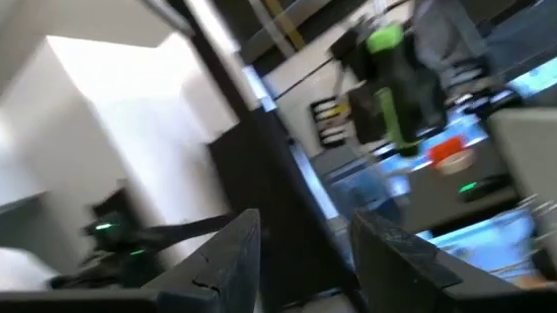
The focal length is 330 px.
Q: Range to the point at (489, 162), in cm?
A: 105.4 centimetres.
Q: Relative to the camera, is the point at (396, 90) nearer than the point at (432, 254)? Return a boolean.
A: False
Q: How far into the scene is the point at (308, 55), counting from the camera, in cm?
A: 309.6 centimetres.
